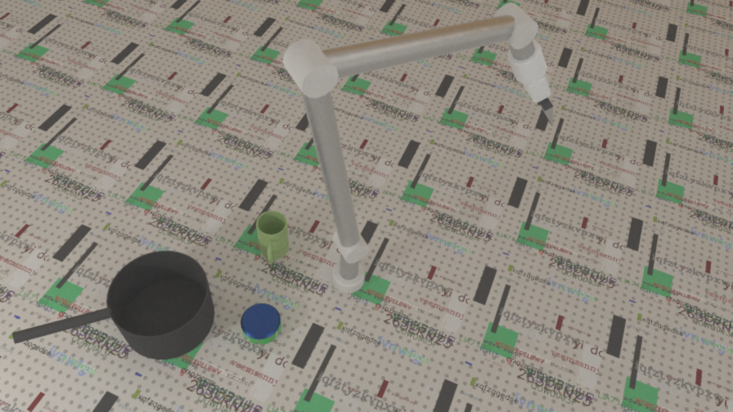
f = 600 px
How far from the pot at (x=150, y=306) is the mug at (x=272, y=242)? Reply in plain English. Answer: The mug at (x=272, y=242) and the pot at (x=150, y=306) are 1.0 ft apart.
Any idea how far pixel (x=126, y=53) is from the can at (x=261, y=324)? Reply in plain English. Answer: The can at (x=261, y=324) lies at a distance from pixel (x=126, y=53) of about 3.4 ft.
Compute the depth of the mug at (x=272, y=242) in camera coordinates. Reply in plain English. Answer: The depth of the mug at (x=272, y=242) is 4.5 ft.
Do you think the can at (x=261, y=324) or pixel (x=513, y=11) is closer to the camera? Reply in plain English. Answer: Of the can at (x=261, y=324) and pixel (x=513, y=11), the lower depth value goes to pixel (x=513, y=11).
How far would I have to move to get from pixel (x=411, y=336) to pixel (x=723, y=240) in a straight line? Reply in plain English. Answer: As the crow flies, pixel (x=411, y=336) to pixel (x=723, y=240) is 2.8 ft.
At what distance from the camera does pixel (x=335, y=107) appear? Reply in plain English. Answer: The depth of pixel (x=335, y=107) is 5.7 ft.
